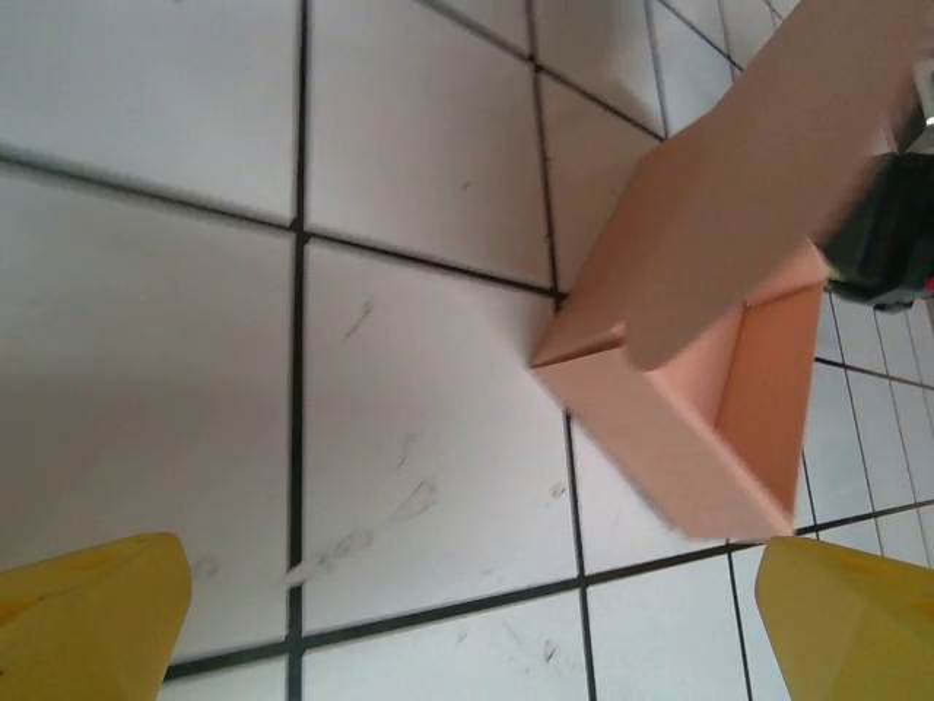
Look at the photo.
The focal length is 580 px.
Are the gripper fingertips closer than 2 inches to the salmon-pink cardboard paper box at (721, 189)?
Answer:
No
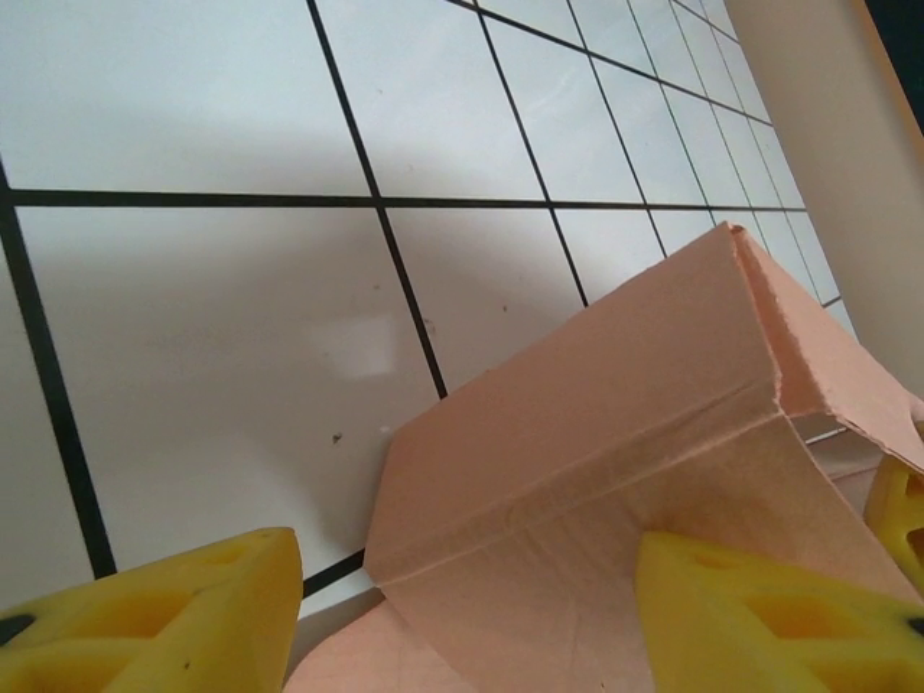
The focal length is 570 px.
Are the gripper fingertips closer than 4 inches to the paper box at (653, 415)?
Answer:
Yes
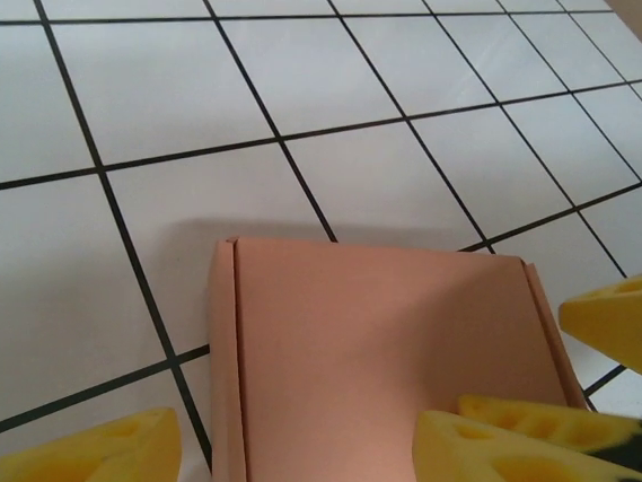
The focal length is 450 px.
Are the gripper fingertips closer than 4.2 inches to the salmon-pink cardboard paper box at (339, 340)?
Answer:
Yes
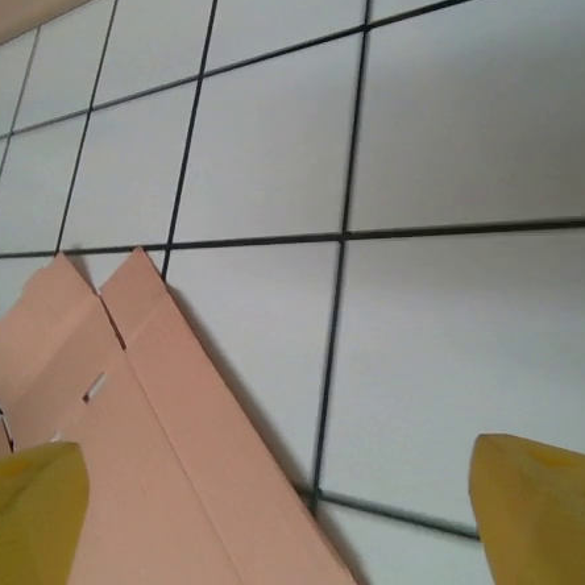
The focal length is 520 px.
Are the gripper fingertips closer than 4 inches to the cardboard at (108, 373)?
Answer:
No
